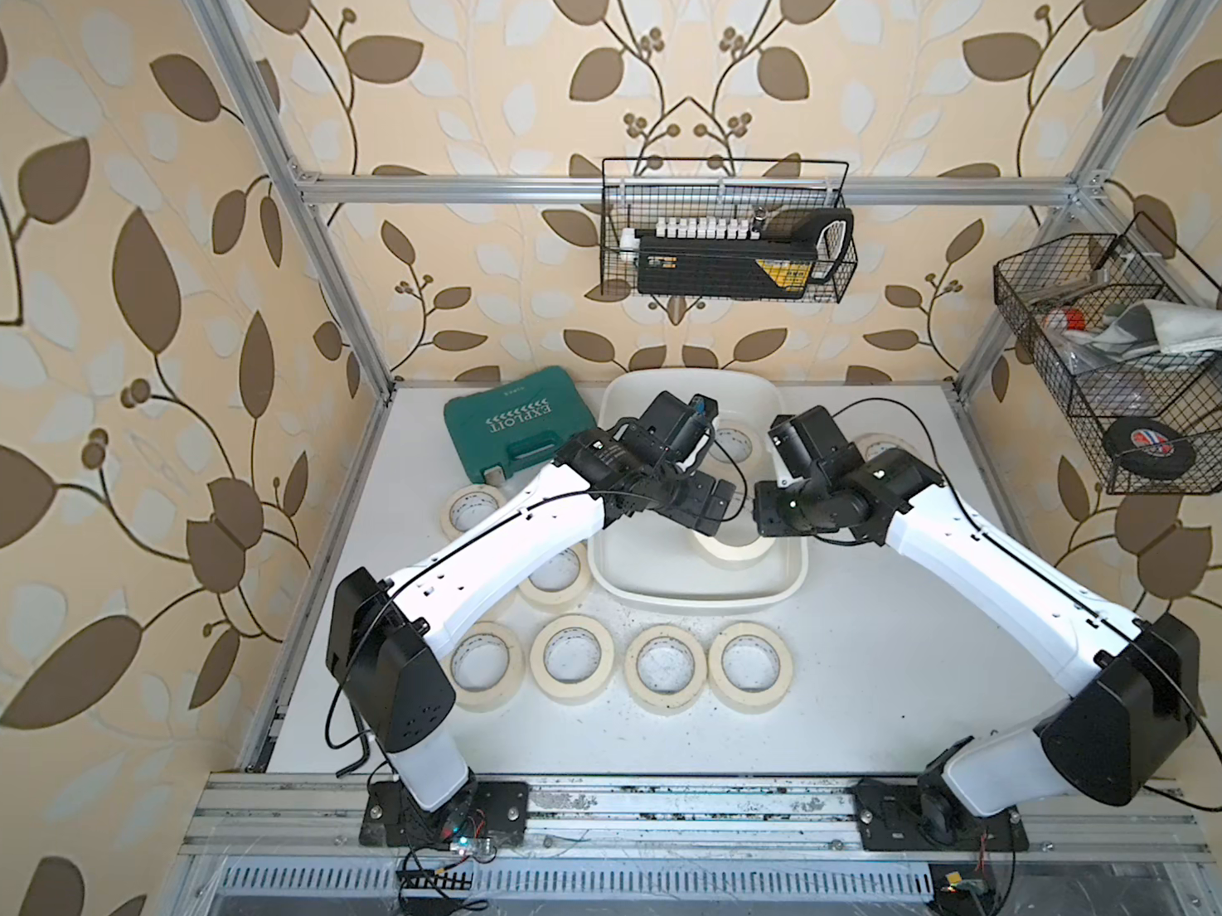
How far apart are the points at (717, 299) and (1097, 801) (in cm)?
89.7
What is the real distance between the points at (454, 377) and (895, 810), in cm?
105.0
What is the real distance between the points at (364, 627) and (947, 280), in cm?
106.9
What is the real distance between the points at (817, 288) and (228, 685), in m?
0.991
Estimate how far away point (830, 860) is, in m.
0.727
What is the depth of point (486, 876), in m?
0.717
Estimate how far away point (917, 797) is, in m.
0.753
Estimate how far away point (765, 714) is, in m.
0.837
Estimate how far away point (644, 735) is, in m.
0.819
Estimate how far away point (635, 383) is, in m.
1.133
